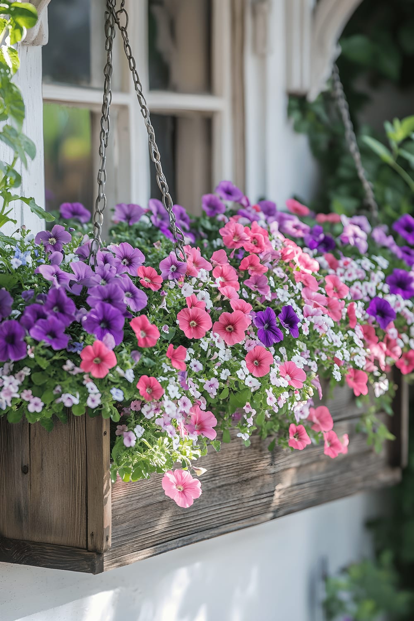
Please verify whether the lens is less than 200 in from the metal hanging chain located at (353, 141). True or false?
true
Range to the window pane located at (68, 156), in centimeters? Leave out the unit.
189.3
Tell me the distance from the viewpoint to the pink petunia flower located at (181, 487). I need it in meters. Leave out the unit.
1.408
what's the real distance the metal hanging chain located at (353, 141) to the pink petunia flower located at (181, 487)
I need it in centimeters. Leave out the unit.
99.9
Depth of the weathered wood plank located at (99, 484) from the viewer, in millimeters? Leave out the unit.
1374
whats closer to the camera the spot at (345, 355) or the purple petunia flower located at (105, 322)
purple petunia flower located at (105, 322)
